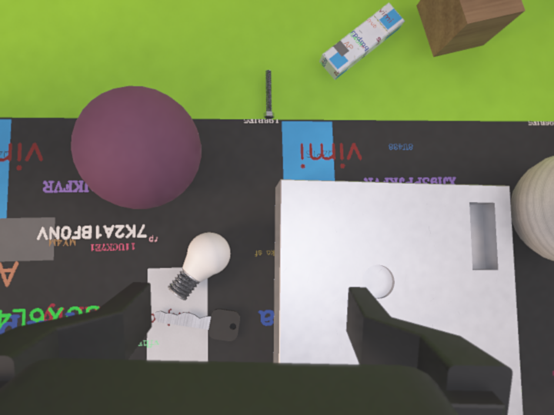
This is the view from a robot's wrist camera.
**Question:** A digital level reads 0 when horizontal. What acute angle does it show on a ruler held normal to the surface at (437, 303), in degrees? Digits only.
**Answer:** 90

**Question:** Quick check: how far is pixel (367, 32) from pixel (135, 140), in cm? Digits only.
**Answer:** 17.3

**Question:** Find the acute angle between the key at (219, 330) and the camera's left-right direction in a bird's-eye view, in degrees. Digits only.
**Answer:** 10

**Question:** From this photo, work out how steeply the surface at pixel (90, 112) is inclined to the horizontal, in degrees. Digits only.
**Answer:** 38

